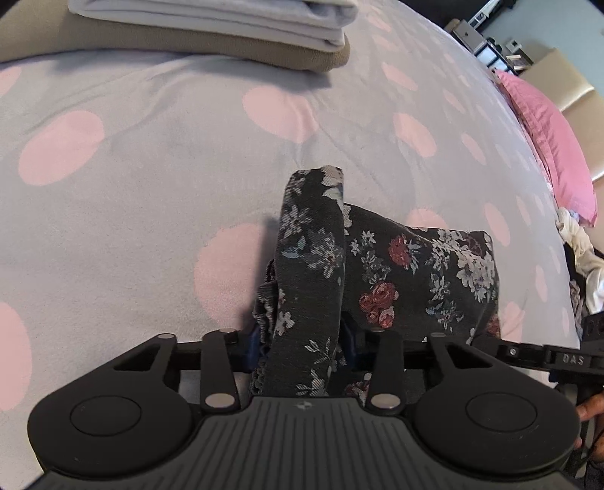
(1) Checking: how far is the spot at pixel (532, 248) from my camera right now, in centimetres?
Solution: Close to 38.8 centimeters.
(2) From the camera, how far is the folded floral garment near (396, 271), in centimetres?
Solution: The camera is 14.5 centimeters from the folded floral garment near (396, 271).
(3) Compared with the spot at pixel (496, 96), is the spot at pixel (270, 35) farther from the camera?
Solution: No
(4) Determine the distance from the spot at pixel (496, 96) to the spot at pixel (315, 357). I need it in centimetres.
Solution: My estimate is 117.9 centimeters.
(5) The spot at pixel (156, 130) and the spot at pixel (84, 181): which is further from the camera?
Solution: The spot at pixel (156, 130) is the more distant one.
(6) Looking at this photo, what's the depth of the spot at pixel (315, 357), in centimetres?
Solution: The spot at pixel (315, 357) sits about 10.0 centimeters away.
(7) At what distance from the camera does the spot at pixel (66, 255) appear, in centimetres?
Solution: Close to 11.8 centimeters.
